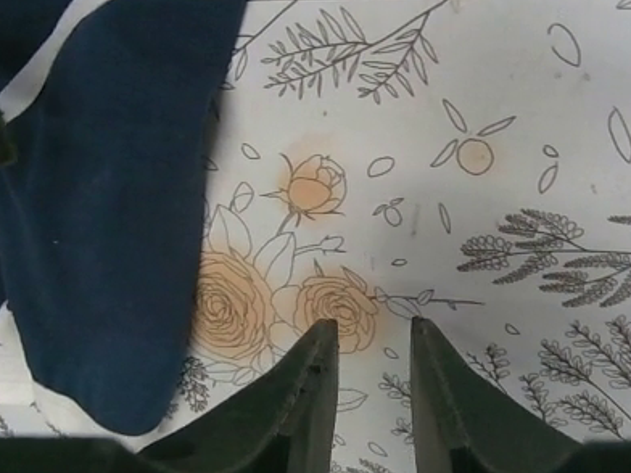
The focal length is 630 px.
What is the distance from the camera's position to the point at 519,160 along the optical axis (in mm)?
152

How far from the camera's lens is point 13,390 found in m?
0.267

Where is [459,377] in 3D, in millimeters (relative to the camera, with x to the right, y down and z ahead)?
(24, 23, 103)

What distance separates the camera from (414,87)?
0.517 ft

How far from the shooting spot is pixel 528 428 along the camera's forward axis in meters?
0.081

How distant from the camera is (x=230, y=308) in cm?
20.7

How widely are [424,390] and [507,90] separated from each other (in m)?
0.076

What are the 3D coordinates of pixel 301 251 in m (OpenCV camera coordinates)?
(-0.004, 0.005, 0.188)

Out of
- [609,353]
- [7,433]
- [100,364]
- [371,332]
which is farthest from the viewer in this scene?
[7,433]

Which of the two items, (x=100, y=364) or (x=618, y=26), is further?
(x=100, y=364)

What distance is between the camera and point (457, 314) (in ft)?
0.568

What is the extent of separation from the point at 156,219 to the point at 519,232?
3.97 inches

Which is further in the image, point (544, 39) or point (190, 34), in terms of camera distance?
point (190, 34)

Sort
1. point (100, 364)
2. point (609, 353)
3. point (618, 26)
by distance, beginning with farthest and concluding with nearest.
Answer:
point (100, 364)
point (609, 353)
point (618, 26)

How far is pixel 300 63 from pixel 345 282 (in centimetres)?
6.2

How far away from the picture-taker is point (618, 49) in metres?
0.135

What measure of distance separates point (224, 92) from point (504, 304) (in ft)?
0.319

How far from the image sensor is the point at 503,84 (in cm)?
14.8

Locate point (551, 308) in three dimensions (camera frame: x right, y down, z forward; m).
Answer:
(0.062, 0.019, 0.161)

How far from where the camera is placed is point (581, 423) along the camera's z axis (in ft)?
0.551

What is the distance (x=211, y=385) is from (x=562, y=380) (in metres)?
0.118

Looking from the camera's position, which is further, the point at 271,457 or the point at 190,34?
the point at 190,34

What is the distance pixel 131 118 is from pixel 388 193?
0.069m
